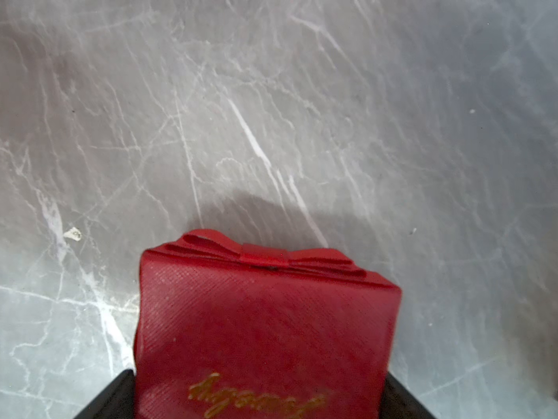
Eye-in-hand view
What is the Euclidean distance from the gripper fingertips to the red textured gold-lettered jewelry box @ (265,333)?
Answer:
2.4 centimetres
